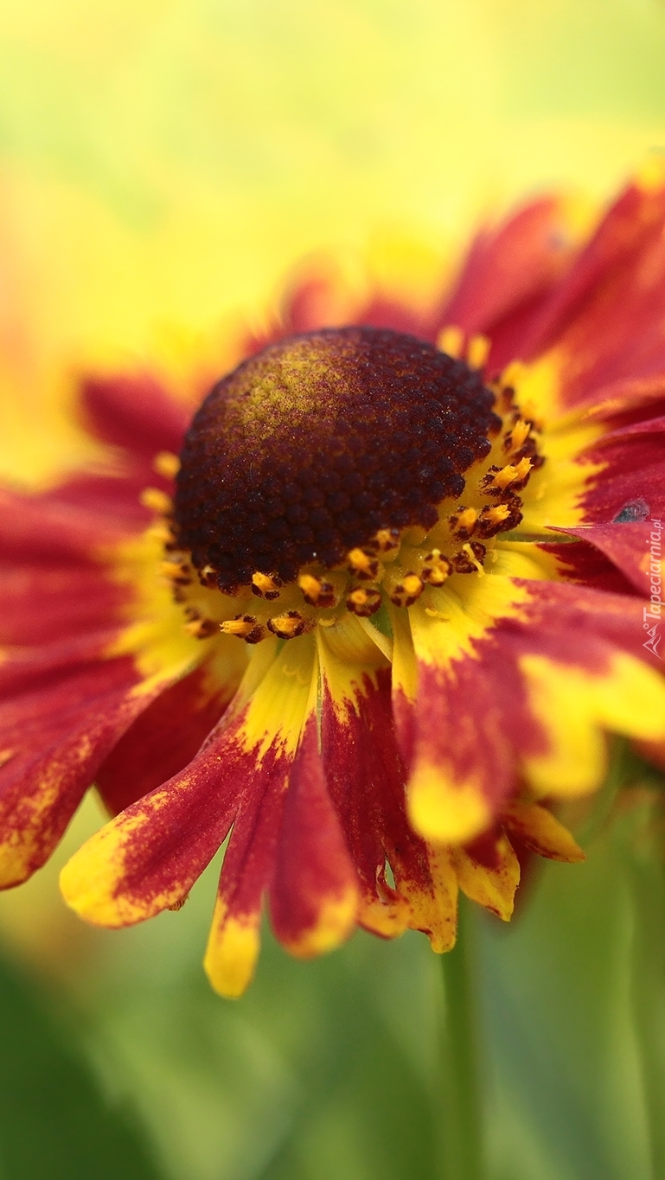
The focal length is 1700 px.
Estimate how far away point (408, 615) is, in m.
0.087
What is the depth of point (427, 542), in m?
0.088
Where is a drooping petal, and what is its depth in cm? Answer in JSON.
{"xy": [261, 812], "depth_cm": 8.1}
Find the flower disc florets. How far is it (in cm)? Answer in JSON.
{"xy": [326, 449], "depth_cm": 8.7}
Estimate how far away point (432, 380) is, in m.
0.091
